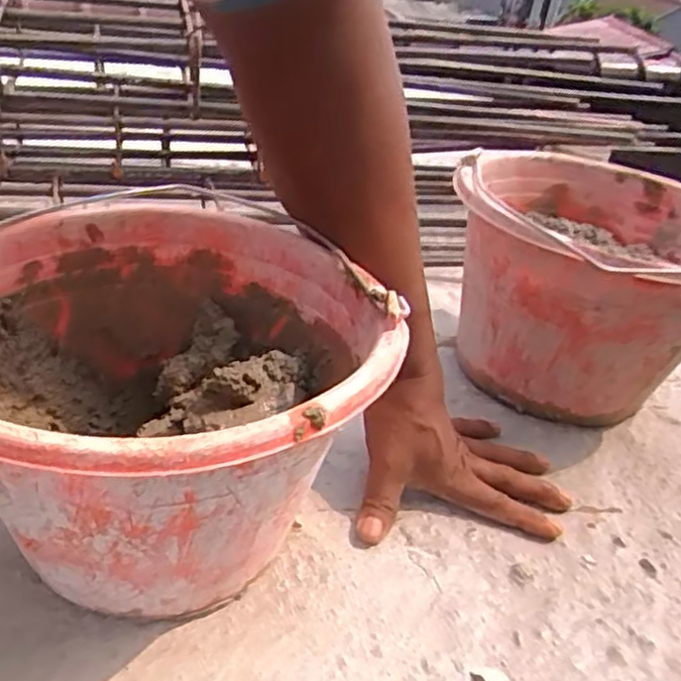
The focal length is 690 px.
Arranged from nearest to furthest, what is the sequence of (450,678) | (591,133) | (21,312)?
(450,678) → (21,312) → (591,133)

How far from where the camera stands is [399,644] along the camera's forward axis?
370 millimetres

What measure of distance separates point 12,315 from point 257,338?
15.2cm

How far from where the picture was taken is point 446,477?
47.2cm

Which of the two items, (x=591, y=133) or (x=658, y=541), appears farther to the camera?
(x=591, y=133)

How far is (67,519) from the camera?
0.29 metres

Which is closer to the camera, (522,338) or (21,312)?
(21,312)

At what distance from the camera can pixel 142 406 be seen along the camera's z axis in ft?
1.51

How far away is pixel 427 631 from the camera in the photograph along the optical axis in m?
0.38

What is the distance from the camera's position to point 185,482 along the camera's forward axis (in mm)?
279

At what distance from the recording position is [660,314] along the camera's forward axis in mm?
505

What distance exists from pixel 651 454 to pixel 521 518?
178mm

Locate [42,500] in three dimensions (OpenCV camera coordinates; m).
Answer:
(-0.131, 0.070, 0.286)

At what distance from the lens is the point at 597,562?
0.45 meters

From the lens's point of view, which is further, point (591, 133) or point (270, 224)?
point (591, 133)

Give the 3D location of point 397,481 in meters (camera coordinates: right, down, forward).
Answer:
(0.036, 0.095, 0.454)

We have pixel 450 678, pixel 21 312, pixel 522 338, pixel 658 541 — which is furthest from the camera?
pixel 522 338

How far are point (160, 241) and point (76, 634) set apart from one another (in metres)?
0.25

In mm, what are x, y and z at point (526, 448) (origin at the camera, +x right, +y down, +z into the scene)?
(145, 88, 553)

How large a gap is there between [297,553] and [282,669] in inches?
3.27

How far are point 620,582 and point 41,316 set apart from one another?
1.333 ft

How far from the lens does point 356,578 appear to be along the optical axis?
40.6 centimetres

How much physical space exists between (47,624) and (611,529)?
37.4 centimetres
